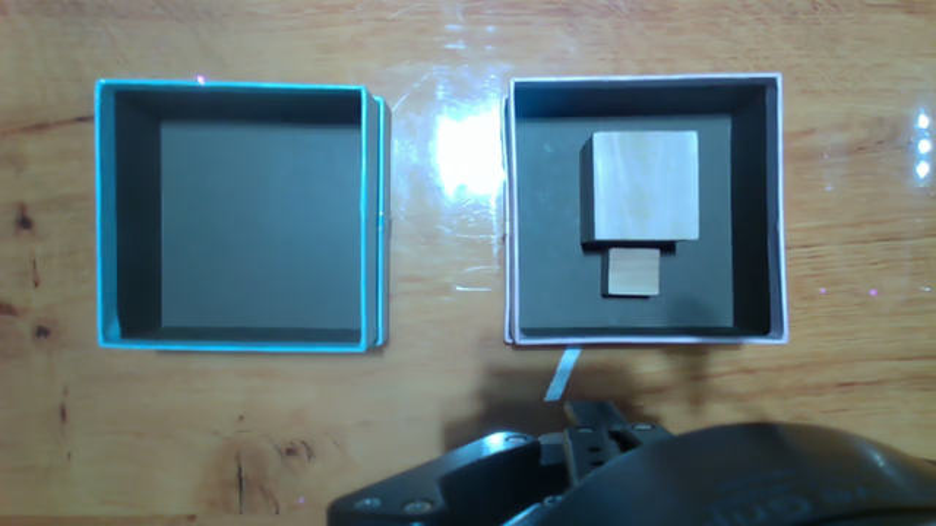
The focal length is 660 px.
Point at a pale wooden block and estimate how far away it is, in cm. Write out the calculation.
Position in the image: (632, 279)
Edge pixels: (606, 272), (658, 272)
Apparent span = 658 - 606 = 52 px
True span ~ 3.1 cm
Distance = focal length * true span / apparent span = 660 * 3.1 / 52 = 39.3 cm
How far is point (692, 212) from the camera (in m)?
0.366
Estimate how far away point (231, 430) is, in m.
0.440
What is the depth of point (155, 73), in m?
0.433
